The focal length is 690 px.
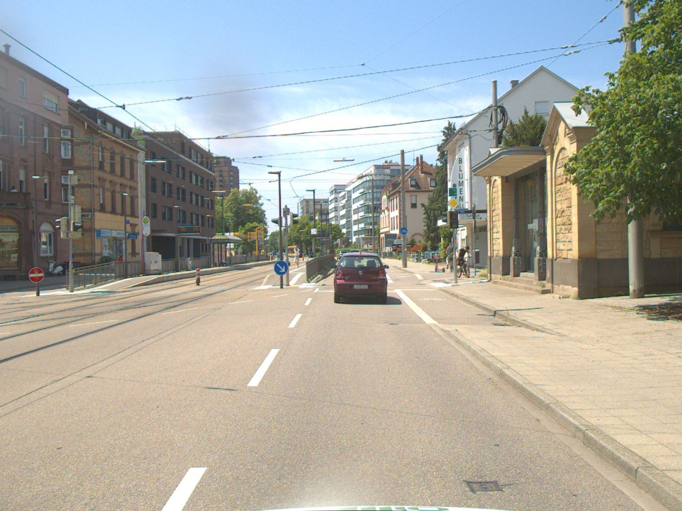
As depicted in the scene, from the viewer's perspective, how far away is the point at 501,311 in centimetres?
1681

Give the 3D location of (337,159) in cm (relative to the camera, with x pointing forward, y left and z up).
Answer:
(5642, 30, 747)

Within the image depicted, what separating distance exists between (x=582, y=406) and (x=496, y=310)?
11.1 metres

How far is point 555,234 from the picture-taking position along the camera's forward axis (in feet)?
68.7

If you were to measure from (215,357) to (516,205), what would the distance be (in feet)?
61.4

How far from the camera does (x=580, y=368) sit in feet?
27.3

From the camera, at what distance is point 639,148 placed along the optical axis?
12960mm

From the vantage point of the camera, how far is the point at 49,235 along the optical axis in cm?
5349

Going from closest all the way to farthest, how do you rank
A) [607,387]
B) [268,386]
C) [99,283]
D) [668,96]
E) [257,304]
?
1. [607,387]
2. [268,386]
3. [668,96]
4. [257,304]
5. [99,283]

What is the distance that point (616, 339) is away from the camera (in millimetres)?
10674

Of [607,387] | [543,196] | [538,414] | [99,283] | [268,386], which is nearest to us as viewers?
[538,414]

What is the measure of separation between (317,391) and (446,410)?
1481mm

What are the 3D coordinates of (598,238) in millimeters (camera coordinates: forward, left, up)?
(18667, -7036, 449)

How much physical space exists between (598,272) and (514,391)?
12378 mm

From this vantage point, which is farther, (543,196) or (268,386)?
(543,196)

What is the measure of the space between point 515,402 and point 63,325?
11.5 meters

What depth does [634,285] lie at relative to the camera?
17752 mm

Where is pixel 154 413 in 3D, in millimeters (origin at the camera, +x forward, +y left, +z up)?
(6368, 1706, -1382)

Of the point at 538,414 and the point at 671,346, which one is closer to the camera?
the point at 538,414

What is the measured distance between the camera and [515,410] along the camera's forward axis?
6.48 metres

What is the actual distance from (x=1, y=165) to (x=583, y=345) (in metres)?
45.1

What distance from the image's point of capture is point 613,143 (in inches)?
604
